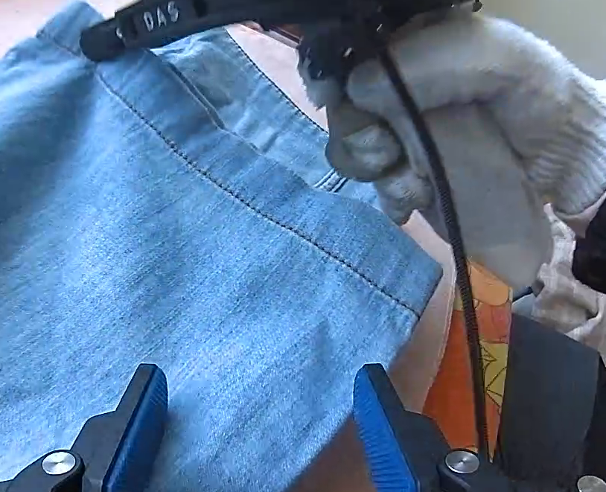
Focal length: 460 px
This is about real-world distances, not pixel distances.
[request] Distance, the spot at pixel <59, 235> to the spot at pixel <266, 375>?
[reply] That's roughly 87 millimeters.
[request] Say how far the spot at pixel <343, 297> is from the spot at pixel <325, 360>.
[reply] 23 millimeters
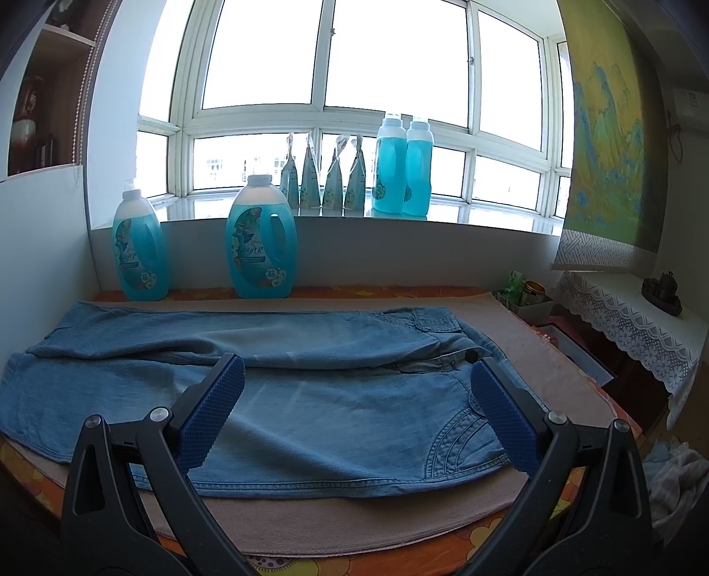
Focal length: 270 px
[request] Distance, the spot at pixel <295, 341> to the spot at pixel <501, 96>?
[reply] That's roughly 1739 millimeters.
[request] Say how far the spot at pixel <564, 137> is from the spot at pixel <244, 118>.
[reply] 2040 millimeters
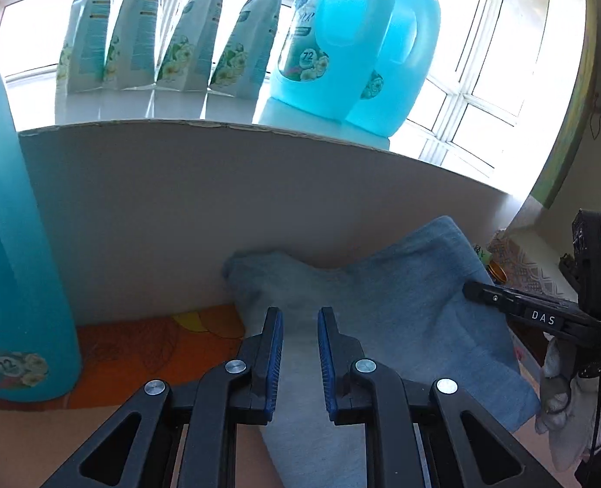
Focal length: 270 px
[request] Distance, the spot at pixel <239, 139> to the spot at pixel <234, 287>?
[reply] That's roughly 125 millimeters.
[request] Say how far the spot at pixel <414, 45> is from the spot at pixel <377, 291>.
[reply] 294 millimeters
